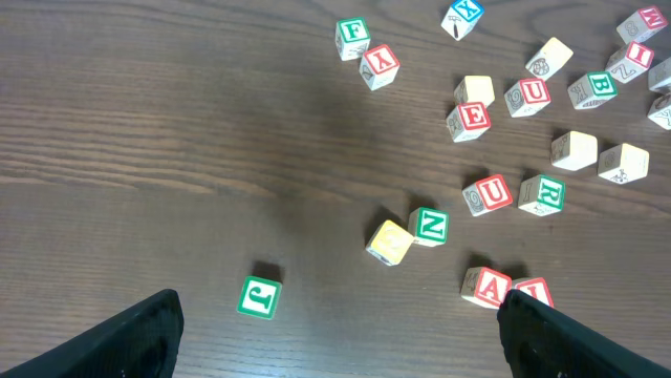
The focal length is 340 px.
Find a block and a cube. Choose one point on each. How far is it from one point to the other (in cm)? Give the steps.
Block: at (625, 159), depth ~ 35.5 cm
Cube: at (488, 195), depth ~ 32.9 cm
Gap in the image plane ~ 16.2 cm
Depth gap = 35.5 - 32.9 = 2.6 cm
Distance = sqrt(gap in the image plane**2 + depth gap**2) = sqrt(16.2**2 + 2.6**2) = 16.4 cm
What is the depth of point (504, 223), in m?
0.355
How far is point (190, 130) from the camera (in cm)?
35.0
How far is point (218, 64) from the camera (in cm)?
37.4
